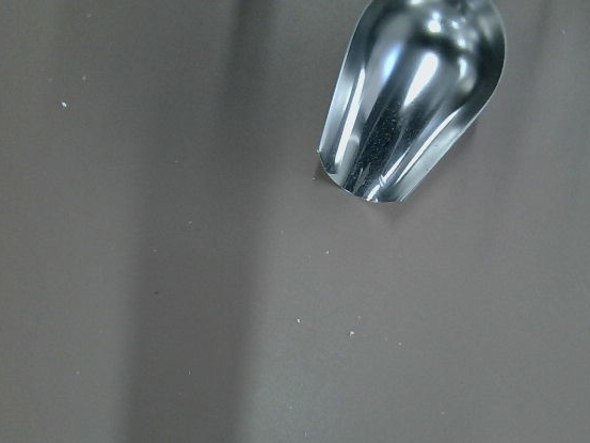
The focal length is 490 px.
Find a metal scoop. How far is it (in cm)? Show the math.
Location: (412, 96)
Opposite edges: (340, 72), (478, 115)
Size in pixels = sqrt((478 - 340)^2 + (115 - 72)^2) = 145 px
Real size: about 9.4 cm
Distance from the camera = focal length * real size / size in pixels = 490 * 9.4 / 145 = 31.8 cm
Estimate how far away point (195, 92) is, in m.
0.346
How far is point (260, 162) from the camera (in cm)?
35.2
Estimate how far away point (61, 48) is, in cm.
34.2
